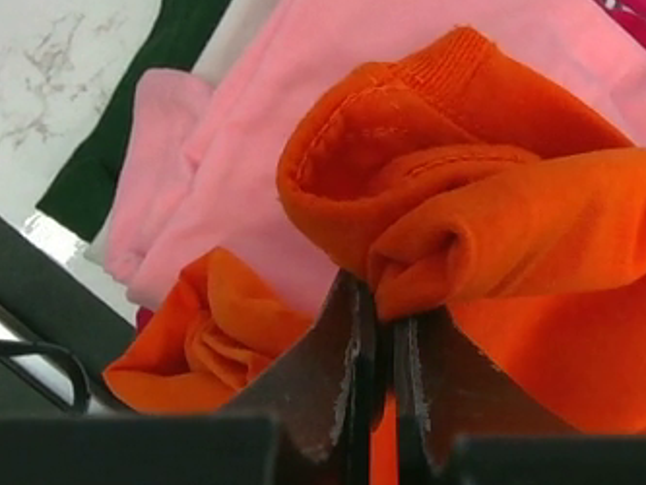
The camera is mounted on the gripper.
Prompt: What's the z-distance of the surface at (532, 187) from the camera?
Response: ~12.4 centimetres

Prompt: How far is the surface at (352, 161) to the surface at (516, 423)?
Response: ~7.8 centimetres

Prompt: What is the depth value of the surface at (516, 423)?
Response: ~7.6 centimetres

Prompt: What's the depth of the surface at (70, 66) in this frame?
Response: ~34.9 centimetres

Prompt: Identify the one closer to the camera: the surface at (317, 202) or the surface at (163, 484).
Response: The surface at (163, 484)

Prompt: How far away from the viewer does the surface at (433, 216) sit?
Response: ~11.6 centimetres

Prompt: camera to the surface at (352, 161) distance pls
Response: ~14.5 centimetres

